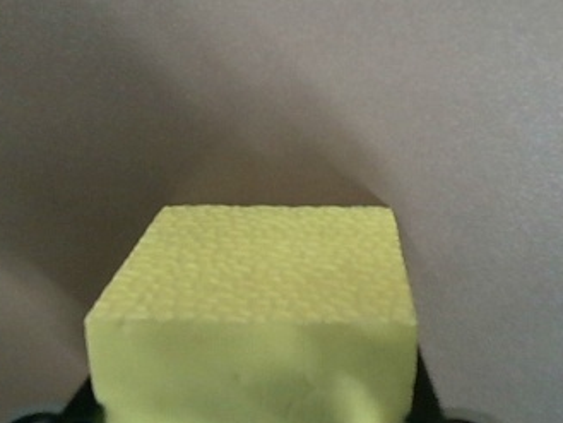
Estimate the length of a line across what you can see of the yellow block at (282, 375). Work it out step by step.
Real size ≈ 5.9 cm
Edge pixels: (91, 375), (413, 375)
Size in pixels = 413 - 91 = 322 px
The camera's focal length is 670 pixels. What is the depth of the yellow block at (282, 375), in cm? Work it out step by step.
Distance from the camera = focal length × real size / size in pixels = 670 × 5.9 / 322 = 12.3 cm
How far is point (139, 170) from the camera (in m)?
0.17
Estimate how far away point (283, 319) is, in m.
0.12
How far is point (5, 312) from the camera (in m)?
0.18
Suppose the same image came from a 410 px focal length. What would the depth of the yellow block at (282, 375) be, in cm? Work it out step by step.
Distance from the camera = focal length × real size / size in pixels = 410 × 5.9 / 322 = 7.5 cm
